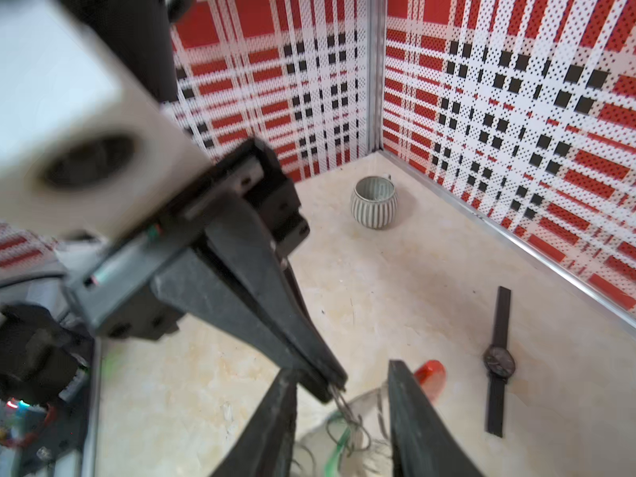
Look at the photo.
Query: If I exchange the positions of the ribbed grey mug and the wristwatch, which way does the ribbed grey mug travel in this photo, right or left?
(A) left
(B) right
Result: B
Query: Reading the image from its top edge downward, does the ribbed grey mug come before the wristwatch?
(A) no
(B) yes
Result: B
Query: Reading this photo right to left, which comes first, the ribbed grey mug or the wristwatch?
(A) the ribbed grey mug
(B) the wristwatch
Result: B
